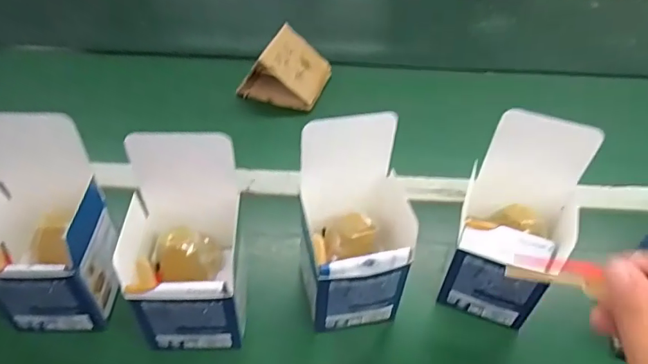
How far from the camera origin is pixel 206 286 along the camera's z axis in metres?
0.356

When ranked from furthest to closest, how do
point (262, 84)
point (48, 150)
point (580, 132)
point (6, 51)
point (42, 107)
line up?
point (42, 107), point (6, 51), point (262, 84), point (48, 150), point (580, 132)

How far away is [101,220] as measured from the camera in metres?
0.417

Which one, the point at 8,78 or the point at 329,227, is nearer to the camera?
the point at 329,227

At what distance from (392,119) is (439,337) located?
0.234 m

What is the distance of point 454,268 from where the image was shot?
42.3 cm

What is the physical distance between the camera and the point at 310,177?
0.398 m

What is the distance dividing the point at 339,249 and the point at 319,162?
0.081 metres

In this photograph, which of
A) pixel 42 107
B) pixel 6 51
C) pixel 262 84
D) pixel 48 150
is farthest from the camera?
pixel 42 107

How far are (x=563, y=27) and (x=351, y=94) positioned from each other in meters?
0.425

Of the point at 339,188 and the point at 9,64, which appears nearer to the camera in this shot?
the point at 339,188

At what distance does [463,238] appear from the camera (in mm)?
426

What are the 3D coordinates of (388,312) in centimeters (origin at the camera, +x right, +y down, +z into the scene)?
(6.1, 12.4, 44.3)

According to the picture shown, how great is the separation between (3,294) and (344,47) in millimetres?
710

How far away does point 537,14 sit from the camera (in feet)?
2.947

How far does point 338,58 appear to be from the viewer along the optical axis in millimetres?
912

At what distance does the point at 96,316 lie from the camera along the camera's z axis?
16.49 inches

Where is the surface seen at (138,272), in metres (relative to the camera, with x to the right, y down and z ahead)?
(-0.149, 0.073, 0.376)

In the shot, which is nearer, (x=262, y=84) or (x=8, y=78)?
(x=262, y=84)

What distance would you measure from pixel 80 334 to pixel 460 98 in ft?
2.556

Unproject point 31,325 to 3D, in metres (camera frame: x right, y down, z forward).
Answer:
(-0.263, 0.129, 0.420)

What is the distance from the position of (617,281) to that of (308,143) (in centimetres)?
22.8

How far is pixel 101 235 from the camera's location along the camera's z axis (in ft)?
1.363
